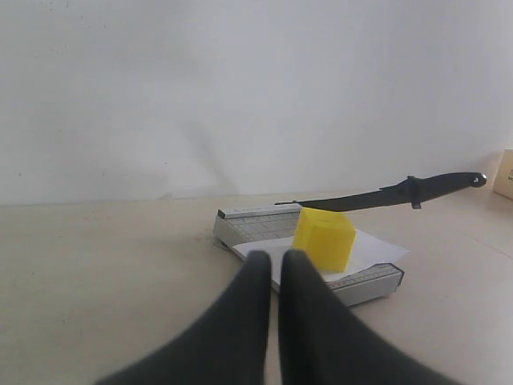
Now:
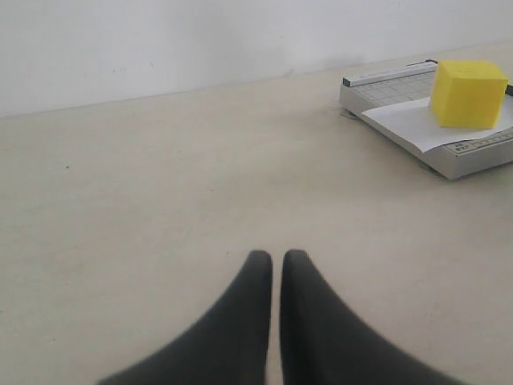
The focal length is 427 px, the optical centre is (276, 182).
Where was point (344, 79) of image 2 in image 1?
[219, 211]
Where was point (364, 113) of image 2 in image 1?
[236, 247]
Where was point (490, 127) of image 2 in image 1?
[342, 271]
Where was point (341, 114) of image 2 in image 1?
[214, 244]
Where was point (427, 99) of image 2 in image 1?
[292, 238]
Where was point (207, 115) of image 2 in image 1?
[72, 233]
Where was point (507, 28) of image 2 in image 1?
[358, 180]
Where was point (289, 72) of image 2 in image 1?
[167, 196]
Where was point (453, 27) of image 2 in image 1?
[316, 173]
